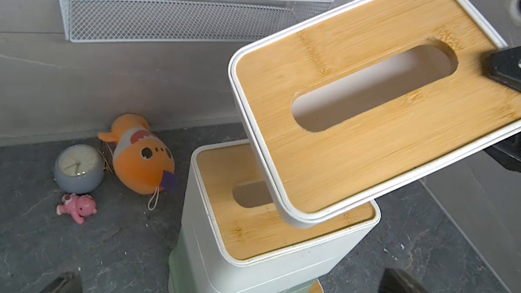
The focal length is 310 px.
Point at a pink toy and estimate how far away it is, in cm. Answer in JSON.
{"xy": [79, 206], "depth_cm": 54.2}
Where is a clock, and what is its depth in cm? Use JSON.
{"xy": [79, 162], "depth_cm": 57.6}
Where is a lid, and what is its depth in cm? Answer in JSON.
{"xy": [331, 167], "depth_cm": 18.8}
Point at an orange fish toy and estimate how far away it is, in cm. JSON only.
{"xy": [143, 161], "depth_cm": 55.3}
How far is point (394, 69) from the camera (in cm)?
21.3
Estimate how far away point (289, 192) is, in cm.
18.5
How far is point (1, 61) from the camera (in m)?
0.55
